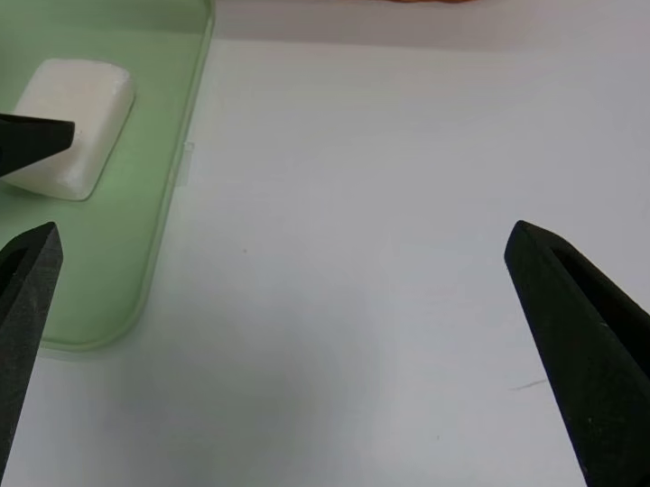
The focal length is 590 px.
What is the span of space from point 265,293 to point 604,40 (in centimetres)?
26.5

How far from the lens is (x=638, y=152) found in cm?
35.8

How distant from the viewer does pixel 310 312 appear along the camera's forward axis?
0.308 metres

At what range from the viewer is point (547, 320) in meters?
0.107

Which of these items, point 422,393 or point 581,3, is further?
point 581,3

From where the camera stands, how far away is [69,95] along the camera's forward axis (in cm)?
33.0

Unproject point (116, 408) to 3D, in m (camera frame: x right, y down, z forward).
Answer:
(-0.105, 0.084, 0.281)

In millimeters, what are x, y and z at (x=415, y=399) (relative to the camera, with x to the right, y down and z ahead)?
(43, 76, 291)

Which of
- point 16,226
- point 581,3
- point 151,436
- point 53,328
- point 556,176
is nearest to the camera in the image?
point 151,436

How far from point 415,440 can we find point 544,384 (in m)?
0.068

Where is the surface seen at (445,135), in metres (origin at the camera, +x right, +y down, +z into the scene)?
(0.068, -0.063, 0.360)

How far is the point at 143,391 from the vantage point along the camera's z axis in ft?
0.938

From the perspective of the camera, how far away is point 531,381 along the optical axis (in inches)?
11.72

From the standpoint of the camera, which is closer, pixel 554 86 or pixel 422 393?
pixel 422 393

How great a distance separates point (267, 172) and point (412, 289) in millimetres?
106

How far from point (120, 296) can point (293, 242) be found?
3.93 inches

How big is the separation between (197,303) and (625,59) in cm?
29.6

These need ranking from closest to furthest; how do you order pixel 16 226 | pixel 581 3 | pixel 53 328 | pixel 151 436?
pixel 151 436, pixel 53 328, pixel 16 226, pixel 581 3

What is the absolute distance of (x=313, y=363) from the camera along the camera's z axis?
296mm

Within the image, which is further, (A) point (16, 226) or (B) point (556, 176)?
(B) point (556, 176)

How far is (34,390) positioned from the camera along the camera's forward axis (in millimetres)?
283

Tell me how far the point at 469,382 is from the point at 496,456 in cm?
3.5

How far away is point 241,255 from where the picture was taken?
0.321 metres
